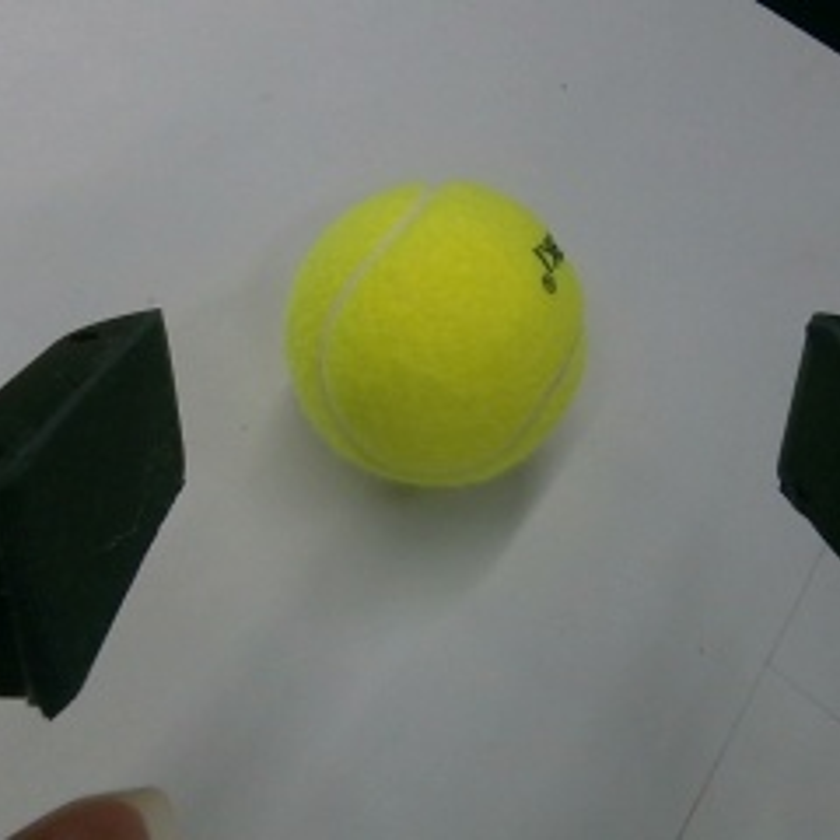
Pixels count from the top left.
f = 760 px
[request] Width of the ball at 439,334 please.
[reply] 61mm
